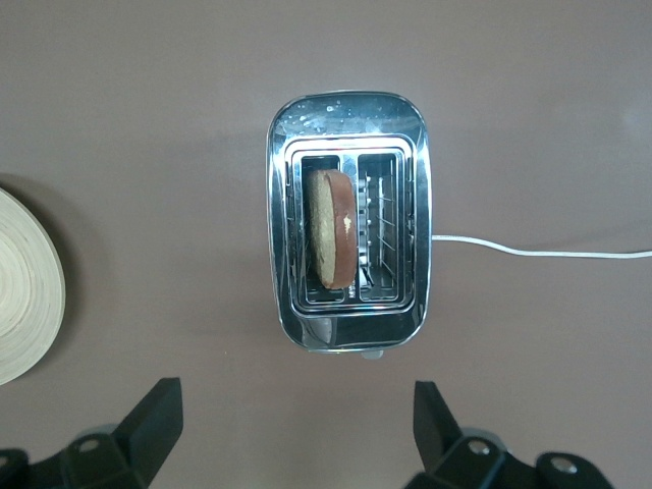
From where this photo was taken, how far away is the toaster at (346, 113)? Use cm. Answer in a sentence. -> The camera is separated from the toaster at (346, 113) by 35.7 centimeters.
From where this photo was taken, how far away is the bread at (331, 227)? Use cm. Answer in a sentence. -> The camera is separated from the bread at (331, 227) by 32.8 centimeters.
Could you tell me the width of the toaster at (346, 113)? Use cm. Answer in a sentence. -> The real-world width of the toaster at (346, 113) is close to 15.6 centimeters.
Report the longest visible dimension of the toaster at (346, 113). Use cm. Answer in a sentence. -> At full length, the toaster at (346, 113) measures close to 24.6 centimeters.
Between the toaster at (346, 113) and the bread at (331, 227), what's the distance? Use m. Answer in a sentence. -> In the real scene, the toaster at (346, 113) and the bread at (331, 227) are separated by 0.110 meters, point to point.
